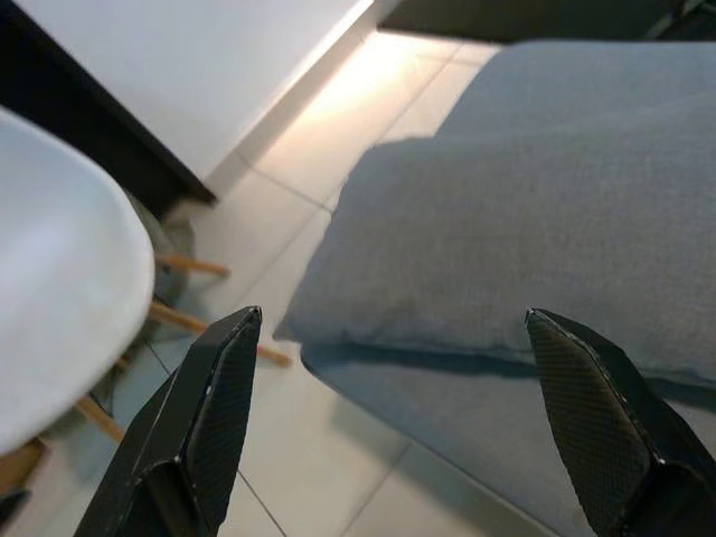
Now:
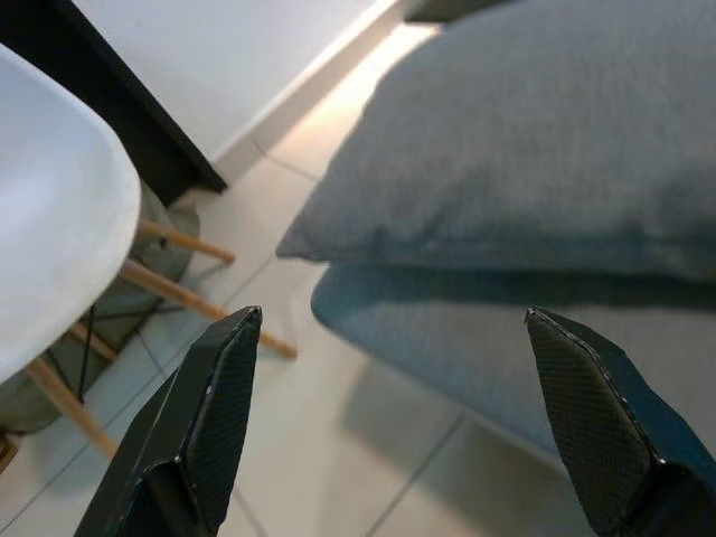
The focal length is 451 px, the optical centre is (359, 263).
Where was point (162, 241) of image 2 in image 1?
[166, 267]
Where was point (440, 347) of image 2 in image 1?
[392, 396]
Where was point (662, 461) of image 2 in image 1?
on the gripper
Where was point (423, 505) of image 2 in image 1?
[401, 488]
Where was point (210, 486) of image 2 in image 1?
on the gripper
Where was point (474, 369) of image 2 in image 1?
[416, 415]
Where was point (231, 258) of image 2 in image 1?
[226, 273]
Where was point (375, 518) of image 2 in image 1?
[362, 500]
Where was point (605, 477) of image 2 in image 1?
on the gripper
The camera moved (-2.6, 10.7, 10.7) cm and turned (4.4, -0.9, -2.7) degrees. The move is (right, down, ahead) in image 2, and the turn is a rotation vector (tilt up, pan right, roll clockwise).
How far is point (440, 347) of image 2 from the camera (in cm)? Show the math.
In image 1: (392, 396)
Lens distortion: small
Without the rotation = (392, 396) rotated by (-4.4, 0.9, 2.7) degrees = (393, 436)
Parallax in y = 436 − 347 = 89 px
Pixels from centre = 436 − 263 = 173 px
Depth = (focal length × move down − pixels from centre × move ahead) ÷ parallax = (451 × 10.7 − 173 × 10.7) ÷ 89 = (4825.7 − 1851.1) ÷ 89 = 2974.6 ÷ 89 = 33.4 cm
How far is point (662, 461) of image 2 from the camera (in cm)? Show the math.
In image 1: it moves with the camera, so can't triangulate
Estimated depth ≈ 6.6 cm
